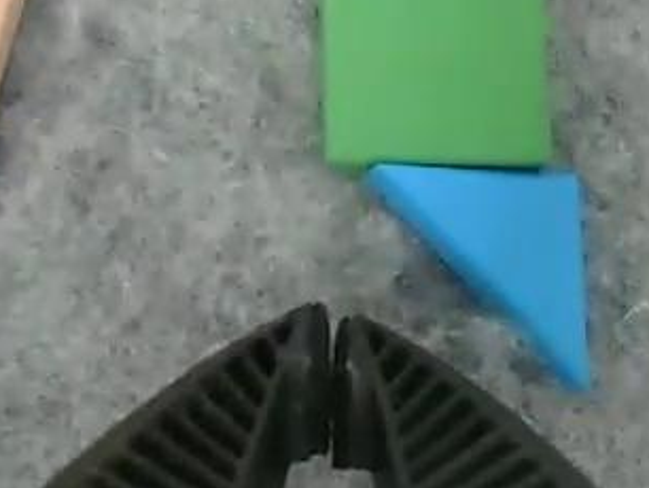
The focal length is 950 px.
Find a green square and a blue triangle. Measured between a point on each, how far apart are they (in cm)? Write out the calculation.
Green square: at (437, 56), depth: about 15.0 cm
Blue triangle: at (503, 247), depth: about 14.9 cm
Difference across the image: about 3.2 cm
Depth difference = 15.0 - 14.9 = 0.1 cm
Total distance = sqrt(difference across the image^2 + depth difference^2) = sqrt(3.2^2 + 0.1^2) = 3.2 cm
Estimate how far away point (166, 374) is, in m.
0.142
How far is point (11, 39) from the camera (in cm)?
14.0
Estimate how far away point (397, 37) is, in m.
0.150
